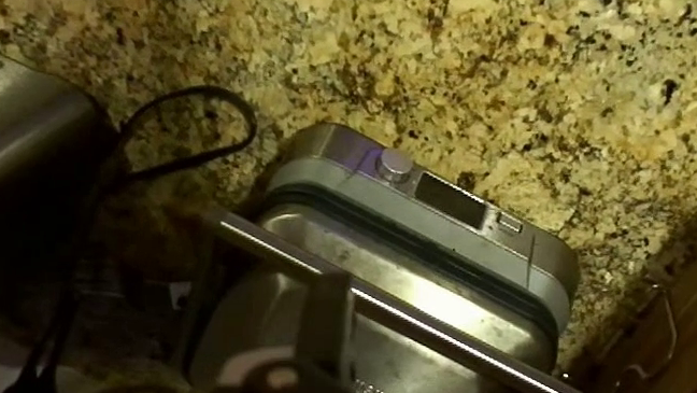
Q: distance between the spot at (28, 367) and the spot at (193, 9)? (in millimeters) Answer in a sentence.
The 3D distance between the spot at (28, 367) and the spot at (193, 9) comes to 347mm.
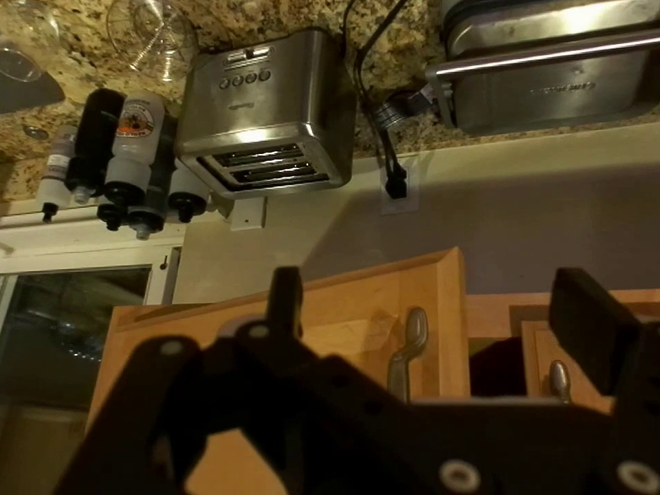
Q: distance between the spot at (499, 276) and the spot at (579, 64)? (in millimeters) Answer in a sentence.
The 3D distance between the spot at (499, 276) and the spot at (579, 64) comes to 322mm.
